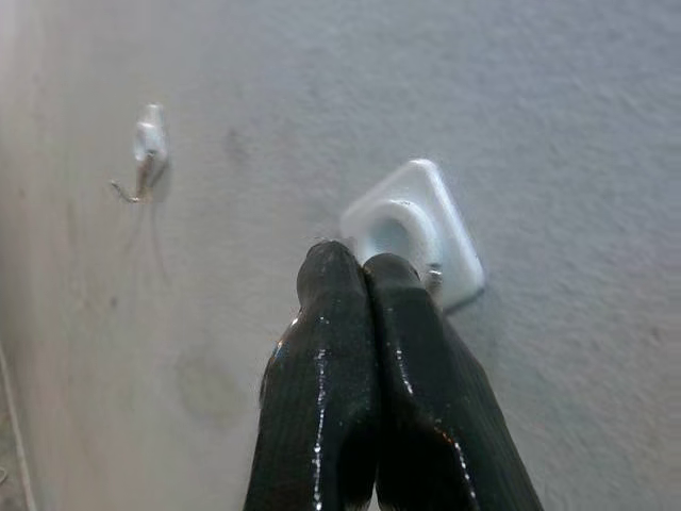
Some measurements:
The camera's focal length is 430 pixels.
[INFO] the spot at pixel (576, 258) depth value: 10.0 centimetres
[INFO] depth reading for the spot at pixel (329, 283): 7.9 centimetres
[INFO] the spot at pixel (633, 179) → the spot at pixel (329, 283) length: 6.8 centimetres
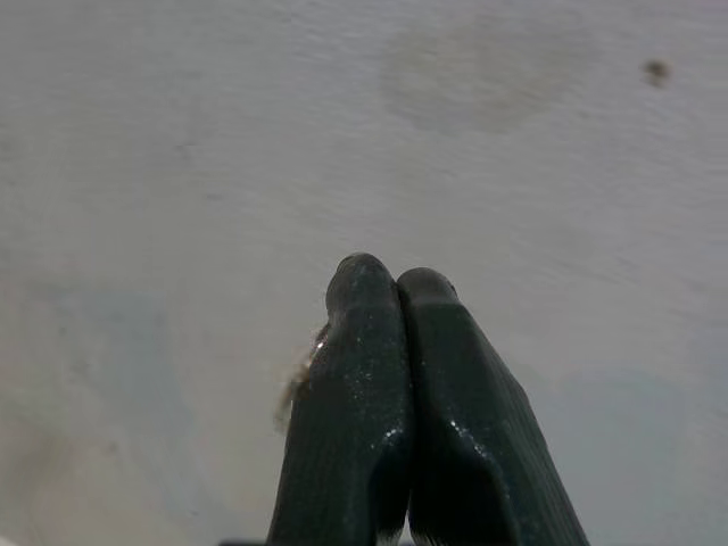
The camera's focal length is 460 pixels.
[INFO] the spot at pixel (369, 39) depth value: 19.1 centimetres
[INFO] depth reading for the spot at pixel (521, 267): 20.9 centimetres
[INFO] the spot at pixel (369, 39) → the spot at pixel (653, 29) length: 10.3 centimetres
